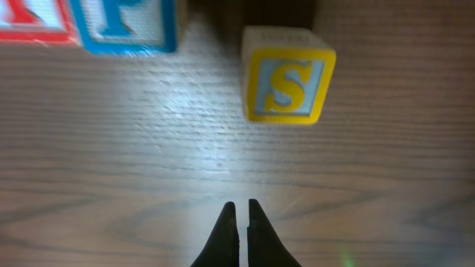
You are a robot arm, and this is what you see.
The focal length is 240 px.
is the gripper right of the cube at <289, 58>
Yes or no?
No
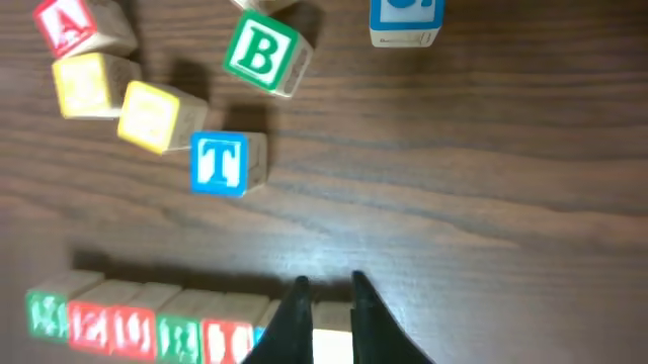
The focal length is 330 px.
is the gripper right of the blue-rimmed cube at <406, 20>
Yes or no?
No
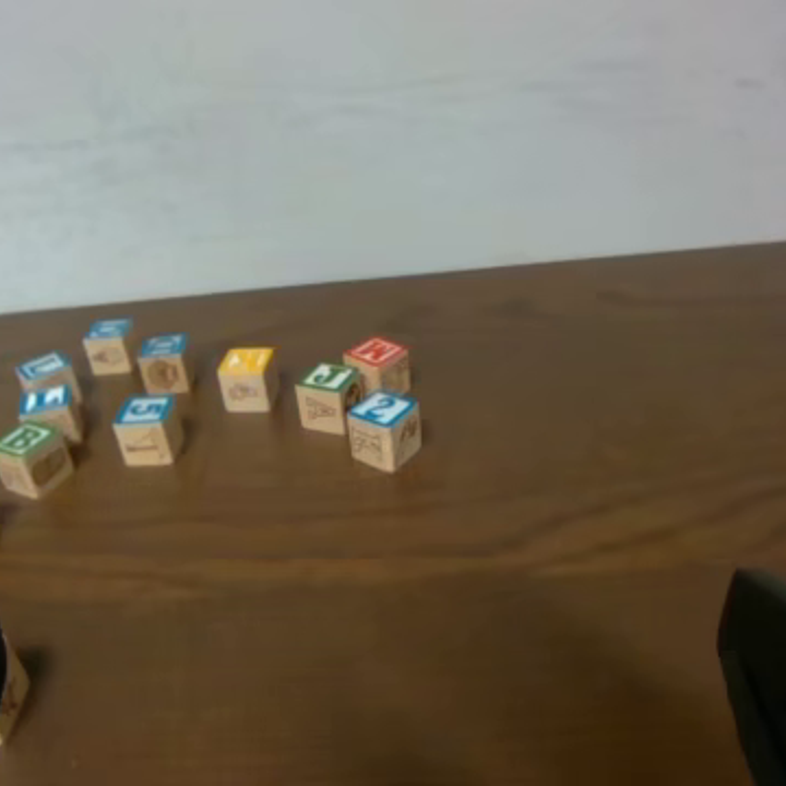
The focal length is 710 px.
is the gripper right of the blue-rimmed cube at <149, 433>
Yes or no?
Yes
